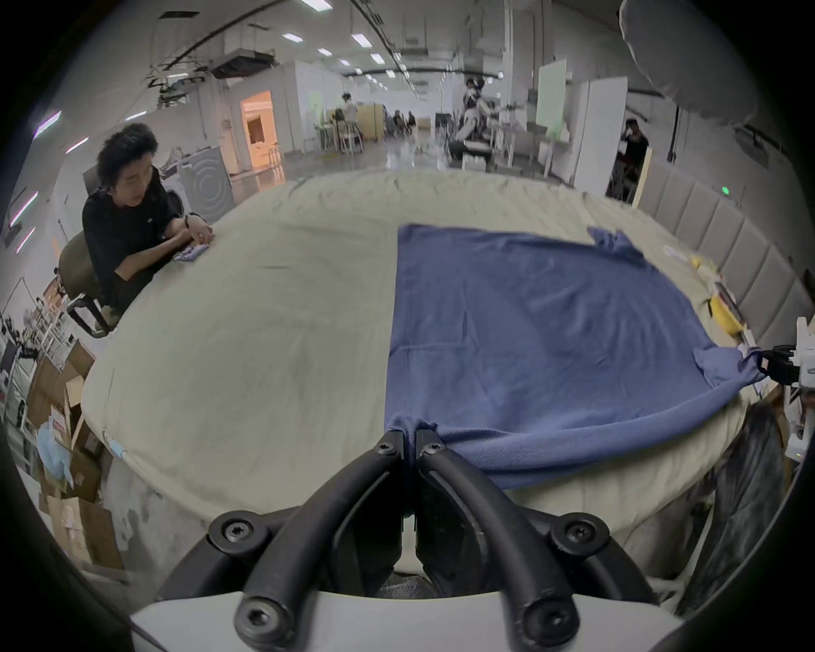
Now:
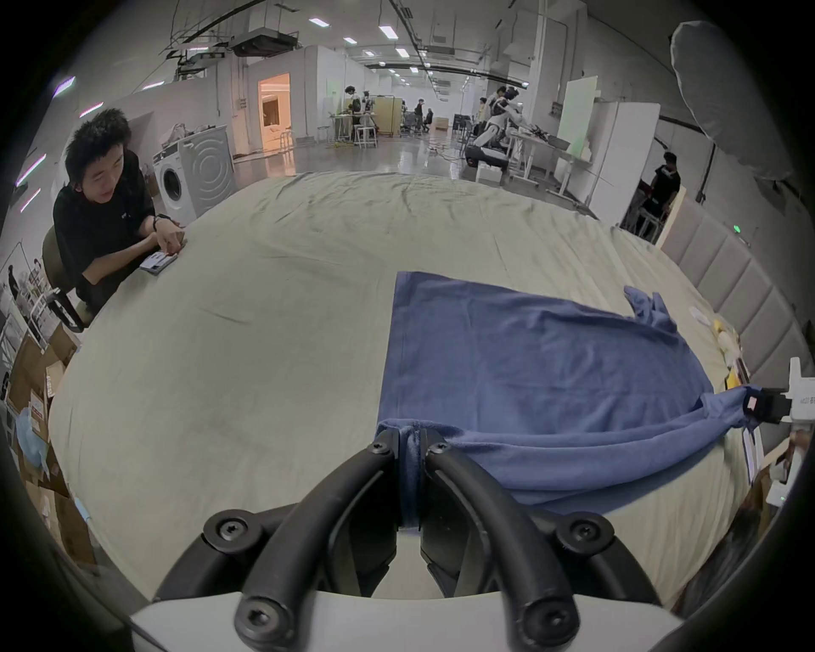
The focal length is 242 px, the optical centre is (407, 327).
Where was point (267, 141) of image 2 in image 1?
[255, 158]
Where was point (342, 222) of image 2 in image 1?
[350, 204]
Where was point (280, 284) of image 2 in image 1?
[312, 243]
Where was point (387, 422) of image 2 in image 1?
[402, 295]
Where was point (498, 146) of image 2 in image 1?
[481, 138]
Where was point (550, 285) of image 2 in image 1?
[517, 228]
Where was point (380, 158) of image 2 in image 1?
[367, 163]
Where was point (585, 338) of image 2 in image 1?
[548, 256]
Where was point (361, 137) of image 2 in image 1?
[347, 145]
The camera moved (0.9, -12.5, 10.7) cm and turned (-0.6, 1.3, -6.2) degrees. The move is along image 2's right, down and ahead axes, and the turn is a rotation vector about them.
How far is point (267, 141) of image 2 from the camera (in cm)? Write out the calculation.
Match in image 1: (255, 158)
Lens distortion: too large to triangulate
Depth by eye ≈ 442.5 cm
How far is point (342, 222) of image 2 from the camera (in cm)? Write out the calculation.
Match in image 1: (350, 204)
Lens distortion: too large to triangulate
Depth by eye ≈ 46.1 cm
